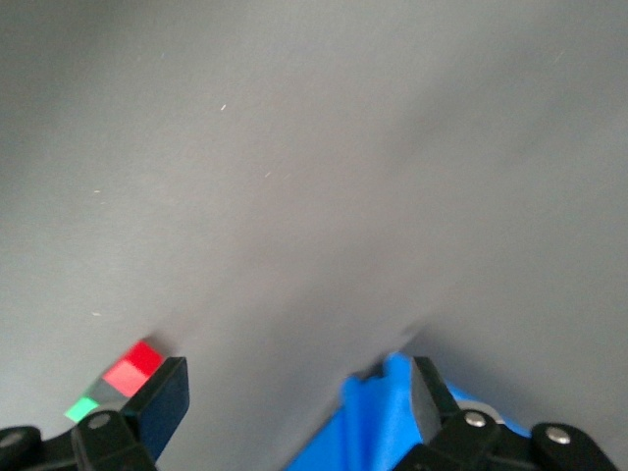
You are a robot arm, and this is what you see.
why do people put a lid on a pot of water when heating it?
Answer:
The lid traps heat, so the water boils sooner.
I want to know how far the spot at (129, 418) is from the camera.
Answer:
11.3 centimeters
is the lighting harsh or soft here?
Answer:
The lighting is fairly soft, with blurry shadows on the grey surface.
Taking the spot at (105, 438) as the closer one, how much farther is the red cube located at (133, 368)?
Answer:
28.6 centimeters
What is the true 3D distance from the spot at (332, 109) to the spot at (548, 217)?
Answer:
23.6 centimeters
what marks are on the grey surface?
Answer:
a few tiny pale flecks
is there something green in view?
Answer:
Yes, there's a small green piece by the left finger.
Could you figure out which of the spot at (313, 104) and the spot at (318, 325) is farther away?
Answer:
the spot at (318, 325)
